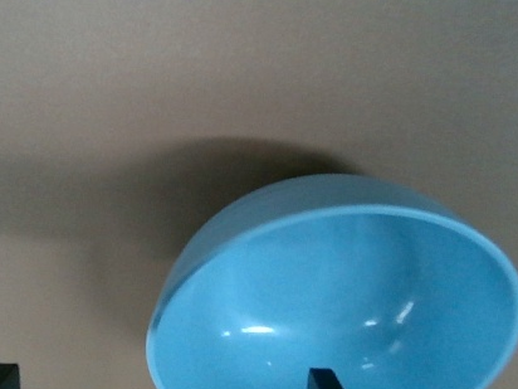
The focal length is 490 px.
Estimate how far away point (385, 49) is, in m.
0.17
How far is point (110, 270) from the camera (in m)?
0.23
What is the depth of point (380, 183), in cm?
16.3
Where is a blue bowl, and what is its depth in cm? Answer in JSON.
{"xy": [341, 312], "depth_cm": 22.5}
